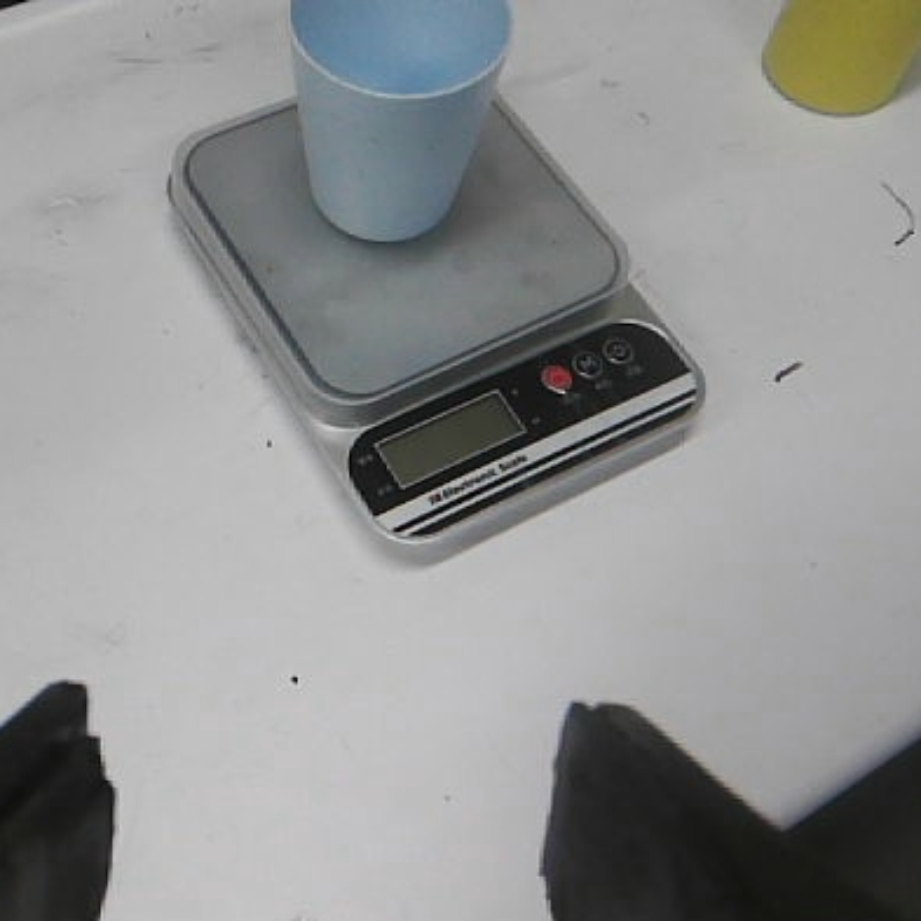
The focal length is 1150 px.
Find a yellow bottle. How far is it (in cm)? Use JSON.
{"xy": [835, 52], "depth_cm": 52.0}
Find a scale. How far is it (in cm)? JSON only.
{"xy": [476, 369], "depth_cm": 43.1}
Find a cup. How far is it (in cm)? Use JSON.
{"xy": [366, 146], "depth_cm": 38.9}
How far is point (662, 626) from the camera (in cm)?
41.4
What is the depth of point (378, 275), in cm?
43.7
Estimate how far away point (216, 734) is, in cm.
38.7
